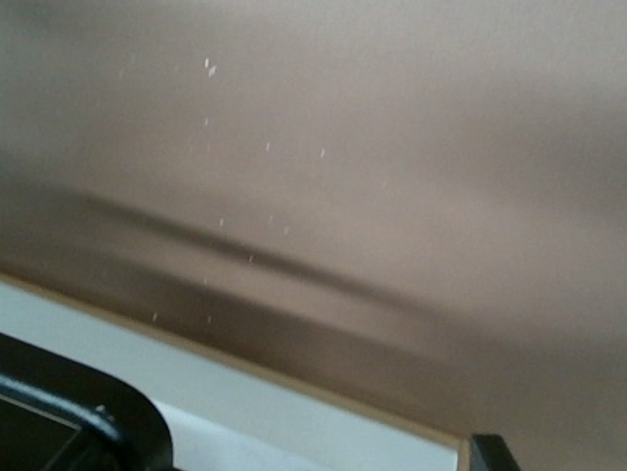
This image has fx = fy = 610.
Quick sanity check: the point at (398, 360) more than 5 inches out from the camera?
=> yes
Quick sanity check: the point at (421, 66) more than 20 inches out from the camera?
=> no
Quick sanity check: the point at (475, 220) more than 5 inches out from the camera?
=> yes
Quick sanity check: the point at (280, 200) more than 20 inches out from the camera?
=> no
